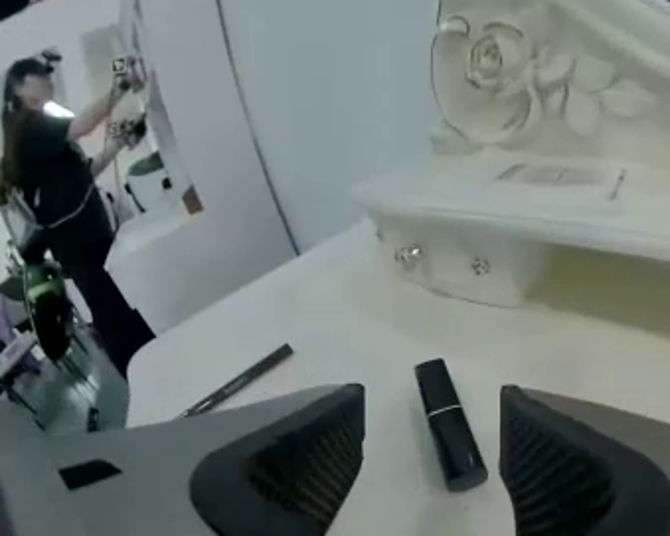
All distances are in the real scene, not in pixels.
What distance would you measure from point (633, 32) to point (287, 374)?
1.182ft

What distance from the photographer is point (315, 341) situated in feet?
0.881

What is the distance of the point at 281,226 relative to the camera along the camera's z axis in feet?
3.895

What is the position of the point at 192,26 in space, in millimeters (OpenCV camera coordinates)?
(-525, -760, 826)

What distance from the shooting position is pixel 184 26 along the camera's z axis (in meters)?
0.817

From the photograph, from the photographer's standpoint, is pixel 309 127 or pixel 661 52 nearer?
pixel 661 52

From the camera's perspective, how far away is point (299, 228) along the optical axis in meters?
1.083

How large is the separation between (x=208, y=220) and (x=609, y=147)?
1115 millimetres

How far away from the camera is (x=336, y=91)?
51.0cm

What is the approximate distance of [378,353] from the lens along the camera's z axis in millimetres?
227

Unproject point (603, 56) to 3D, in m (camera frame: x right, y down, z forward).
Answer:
(0.184, -0.156, 0.126)

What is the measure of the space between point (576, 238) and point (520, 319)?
91 mm

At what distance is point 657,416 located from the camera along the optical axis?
9.2cm

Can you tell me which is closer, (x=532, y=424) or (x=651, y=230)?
(x=532, y=424)

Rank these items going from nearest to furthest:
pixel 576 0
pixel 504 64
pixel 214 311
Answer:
1. pixel 576 0
2. pixel 504 64
3. pixel 214 311

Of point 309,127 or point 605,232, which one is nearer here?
point 605,232

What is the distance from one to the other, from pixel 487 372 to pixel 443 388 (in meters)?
0.038

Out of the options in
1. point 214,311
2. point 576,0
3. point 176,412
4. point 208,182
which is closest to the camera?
point 576,0

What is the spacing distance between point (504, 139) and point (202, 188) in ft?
3.298

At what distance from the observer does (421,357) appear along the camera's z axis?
0.676 ft

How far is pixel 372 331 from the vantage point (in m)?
0.250

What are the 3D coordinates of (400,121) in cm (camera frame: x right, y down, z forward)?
(8.8, -21.7, 40.6)

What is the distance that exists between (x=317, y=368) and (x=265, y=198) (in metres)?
0.979
